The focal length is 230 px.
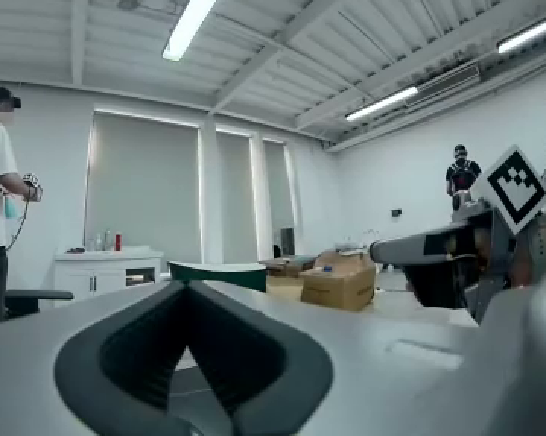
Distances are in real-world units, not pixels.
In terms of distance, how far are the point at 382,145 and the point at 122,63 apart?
203.78 inches

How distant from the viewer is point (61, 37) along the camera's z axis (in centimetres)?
116.1

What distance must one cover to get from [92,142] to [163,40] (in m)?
1.565

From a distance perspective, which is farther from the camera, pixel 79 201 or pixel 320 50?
pixel 320 50

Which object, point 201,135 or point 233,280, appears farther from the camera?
point 201,135

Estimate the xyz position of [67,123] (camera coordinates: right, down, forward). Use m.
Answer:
(-2.412, -1.084, 1.842)

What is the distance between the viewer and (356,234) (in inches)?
216.50

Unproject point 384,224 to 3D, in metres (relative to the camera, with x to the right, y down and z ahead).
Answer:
(2.363, 0.176, 5.082)

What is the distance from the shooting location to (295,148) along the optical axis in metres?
4.772

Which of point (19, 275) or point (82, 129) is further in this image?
point (82, 129)

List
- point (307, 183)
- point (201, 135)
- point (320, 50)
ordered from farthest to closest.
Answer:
point (307, 183) → point (201, 135) → point (320, 50)

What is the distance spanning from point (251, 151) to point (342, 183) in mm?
2629

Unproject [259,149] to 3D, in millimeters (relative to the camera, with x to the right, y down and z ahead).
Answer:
(-208, -1215, 4039)

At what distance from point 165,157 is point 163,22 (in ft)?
5.909

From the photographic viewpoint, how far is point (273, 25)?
1.930 metres

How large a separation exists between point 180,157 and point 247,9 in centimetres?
214.1

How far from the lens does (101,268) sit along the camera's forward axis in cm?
170.9

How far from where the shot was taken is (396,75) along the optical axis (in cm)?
299.7

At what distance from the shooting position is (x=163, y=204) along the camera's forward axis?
2.836 m

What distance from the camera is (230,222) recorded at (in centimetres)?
361.0

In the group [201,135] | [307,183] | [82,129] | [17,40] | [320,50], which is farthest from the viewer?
[307,183]

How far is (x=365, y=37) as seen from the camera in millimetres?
2328

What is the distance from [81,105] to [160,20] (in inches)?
61.39
